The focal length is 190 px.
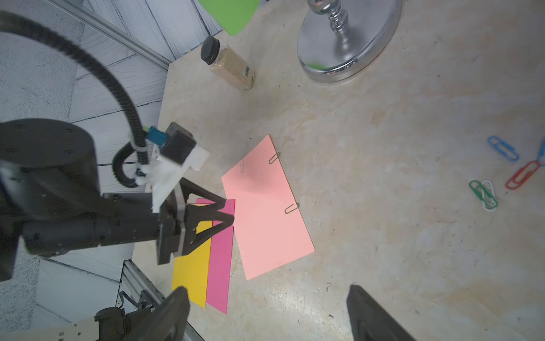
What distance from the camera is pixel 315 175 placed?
0.292m

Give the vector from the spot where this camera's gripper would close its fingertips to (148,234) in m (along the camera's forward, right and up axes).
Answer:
(0.116, -0.134, -0.004)

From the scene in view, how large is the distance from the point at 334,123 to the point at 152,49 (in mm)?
728

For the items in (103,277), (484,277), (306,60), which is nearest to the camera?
(484,277)

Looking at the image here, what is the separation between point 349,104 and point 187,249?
0.927 feet

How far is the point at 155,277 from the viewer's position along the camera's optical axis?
554 millimetres

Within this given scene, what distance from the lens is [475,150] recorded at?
19.0 centimetres

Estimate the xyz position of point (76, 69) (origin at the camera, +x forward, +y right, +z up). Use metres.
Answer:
(0.558, -0.562, 0.305)

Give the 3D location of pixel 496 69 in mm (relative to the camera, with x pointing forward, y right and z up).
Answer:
(189, 224, 104)

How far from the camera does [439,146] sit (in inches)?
8.17

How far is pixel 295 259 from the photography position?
29.4cm

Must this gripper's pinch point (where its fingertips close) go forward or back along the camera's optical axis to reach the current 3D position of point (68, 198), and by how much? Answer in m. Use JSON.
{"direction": "forward", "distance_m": 0.048}

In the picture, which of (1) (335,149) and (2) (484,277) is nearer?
(2) (484,277)

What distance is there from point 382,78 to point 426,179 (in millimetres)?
133

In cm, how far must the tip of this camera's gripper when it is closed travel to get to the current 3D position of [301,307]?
22.4

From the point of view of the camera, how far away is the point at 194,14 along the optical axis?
51.5 cm

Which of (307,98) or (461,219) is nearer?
(461,219)

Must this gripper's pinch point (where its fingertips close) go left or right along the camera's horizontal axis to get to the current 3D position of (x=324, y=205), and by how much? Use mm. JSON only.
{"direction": "right", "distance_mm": 79}

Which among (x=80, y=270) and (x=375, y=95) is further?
(x=80, y=270)

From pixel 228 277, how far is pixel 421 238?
32.0cm

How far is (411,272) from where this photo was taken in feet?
0.682

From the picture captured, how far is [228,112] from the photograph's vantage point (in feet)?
1.472

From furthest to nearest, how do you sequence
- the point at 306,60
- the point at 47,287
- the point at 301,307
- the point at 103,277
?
the point at 103,277, the point at 47,287, the point at 306,60, the point at 301,307

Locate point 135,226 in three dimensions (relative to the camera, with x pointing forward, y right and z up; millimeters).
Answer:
(201, -141, -44)

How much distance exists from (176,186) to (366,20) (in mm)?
316

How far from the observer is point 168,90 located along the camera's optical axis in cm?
68.1

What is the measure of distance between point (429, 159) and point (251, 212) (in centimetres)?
27.0
